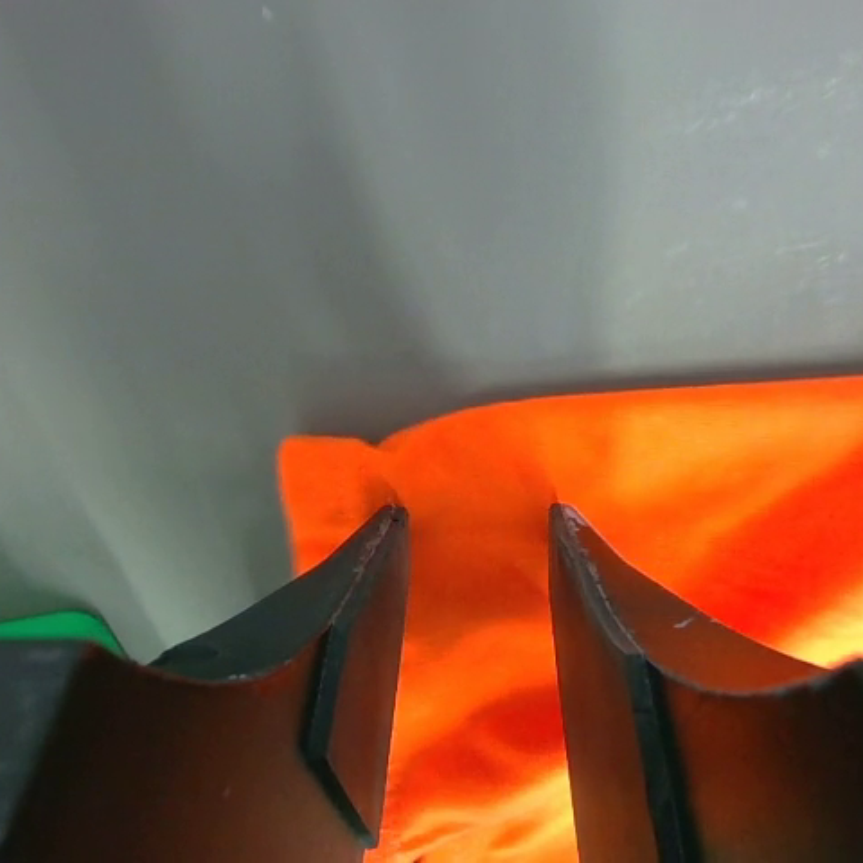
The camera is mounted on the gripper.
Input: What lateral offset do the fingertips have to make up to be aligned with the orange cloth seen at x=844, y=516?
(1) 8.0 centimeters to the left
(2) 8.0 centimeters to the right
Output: (2) 8.0 centimeters to the right
